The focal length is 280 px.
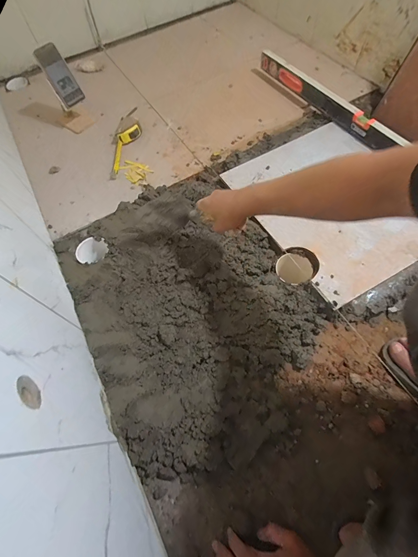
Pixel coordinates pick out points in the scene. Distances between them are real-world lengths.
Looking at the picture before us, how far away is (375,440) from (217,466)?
0.30m

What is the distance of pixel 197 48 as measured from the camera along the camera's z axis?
4.166 ft

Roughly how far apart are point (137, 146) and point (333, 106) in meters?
0.65

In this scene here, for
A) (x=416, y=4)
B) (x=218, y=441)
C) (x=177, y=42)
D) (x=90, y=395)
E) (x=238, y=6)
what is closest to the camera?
(x=90, y=395)

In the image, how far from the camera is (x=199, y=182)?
2.807ft

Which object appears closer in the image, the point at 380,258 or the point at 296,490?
the point at 296,490

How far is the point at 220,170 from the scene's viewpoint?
0.90 meters

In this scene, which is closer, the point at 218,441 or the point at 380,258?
the point at 218,441

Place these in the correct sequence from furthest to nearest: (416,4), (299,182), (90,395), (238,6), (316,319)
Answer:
(238,6) → (416,4) → (316,319) → (90,395) → (299,182)

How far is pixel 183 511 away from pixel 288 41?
66.51 inches

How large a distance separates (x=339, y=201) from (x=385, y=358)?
40.7cm

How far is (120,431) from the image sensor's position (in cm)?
54.0

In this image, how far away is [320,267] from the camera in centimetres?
67.1

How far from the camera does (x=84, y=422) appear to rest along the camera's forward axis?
0.42 metres

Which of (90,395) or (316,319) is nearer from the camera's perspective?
(90,395)

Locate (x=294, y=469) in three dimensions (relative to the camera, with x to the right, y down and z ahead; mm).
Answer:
(161, 359, 527)

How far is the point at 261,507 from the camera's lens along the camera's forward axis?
1.649 feet

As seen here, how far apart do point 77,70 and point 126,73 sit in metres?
0.23

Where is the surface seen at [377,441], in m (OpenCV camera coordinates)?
(0.318, 0.309, 0.531)

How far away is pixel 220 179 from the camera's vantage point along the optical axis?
2.788 ft

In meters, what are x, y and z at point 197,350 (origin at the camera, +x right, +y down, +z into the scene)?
(-0.025, 0.156, 0.612)

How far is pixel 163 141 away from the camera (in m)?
0.98

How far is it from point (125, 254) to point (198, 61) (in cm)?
102.4
